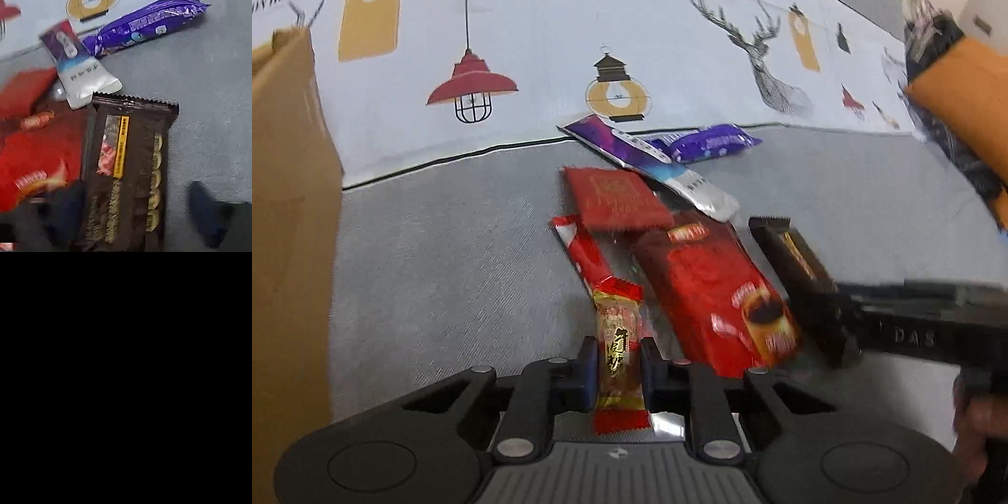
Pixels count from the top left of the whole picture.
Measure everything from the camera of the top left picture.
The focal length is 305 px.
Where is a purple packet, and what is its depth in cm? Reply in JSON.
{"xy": [151, 21], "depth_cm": 25.3}
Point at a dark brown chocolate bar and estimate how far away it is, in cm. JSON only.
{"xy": [131, 177], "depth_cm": 14.0}
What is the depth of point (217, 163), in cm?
17.1
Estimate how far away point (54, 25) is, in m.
0.328
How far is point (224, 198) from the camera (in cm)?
15.6
